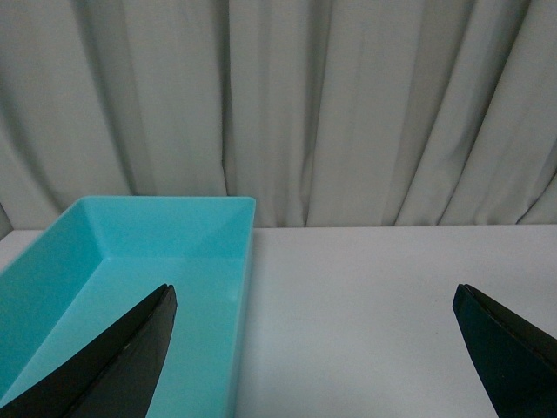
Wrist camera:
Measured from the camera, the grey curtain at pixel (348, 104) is 46.1 centimetres away.
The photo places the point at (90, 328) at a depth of 40.7 centimetres.
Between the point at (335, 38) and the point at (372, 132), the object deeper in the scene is the point at (372, 132).
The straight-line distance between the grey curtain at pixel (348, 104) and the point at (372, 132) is 5.5 centimetres.
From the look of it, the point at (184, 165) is 51.1 centimetres from the camera.
